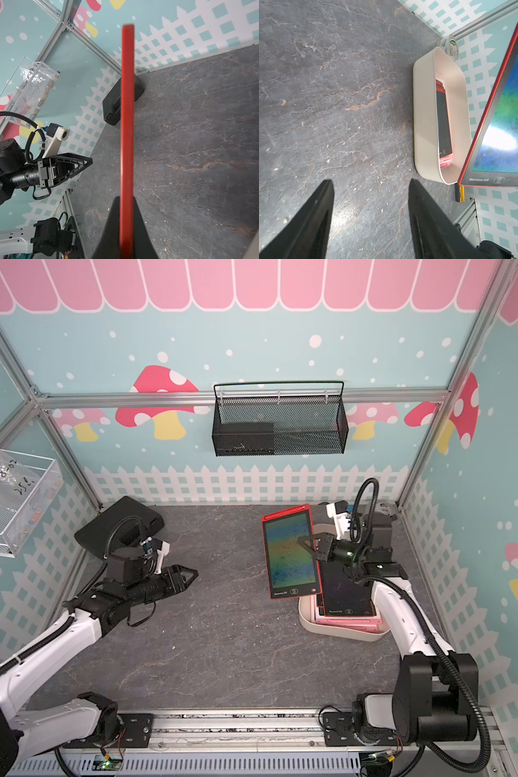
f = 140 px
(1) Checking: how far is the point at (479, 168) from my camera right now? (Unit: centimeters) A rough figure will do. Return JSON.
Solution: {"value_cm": 28}
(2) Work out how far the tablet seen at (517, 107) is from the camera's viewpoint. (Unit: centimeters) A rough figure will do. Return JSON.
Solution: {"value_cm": 24}
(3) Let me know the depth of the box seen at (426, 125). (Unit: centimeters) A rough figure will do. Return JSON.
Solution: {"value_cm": 40}
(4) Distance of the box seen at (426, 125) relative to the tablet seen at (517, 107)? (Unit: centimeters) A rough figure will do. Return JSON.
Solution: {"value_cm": 19}
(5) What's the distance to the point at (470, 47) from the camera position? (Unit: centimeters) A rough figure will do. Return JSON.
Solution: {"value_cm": 75}
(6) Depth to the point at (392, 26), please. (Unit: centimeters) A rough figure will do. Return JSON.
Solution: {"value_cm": 49}
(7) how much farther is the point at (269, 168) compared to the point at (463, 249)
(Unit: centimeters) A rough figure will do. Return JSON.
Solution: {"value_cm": 12}
